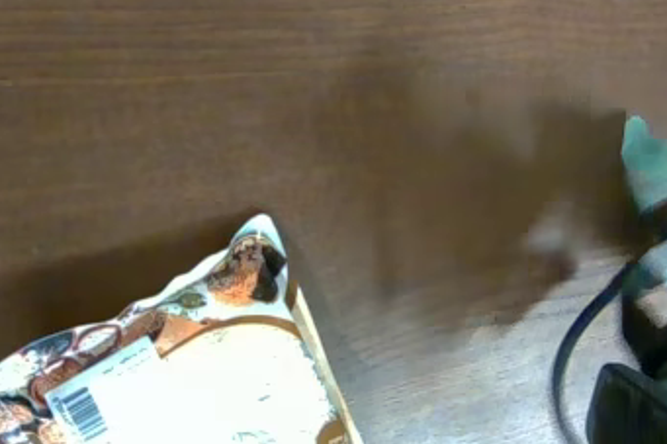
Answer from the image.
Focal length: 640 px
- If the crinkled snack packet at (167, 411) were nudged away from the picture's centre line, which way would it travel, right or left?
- left
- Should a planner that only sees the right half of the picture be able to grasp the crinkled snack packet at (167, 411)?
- no
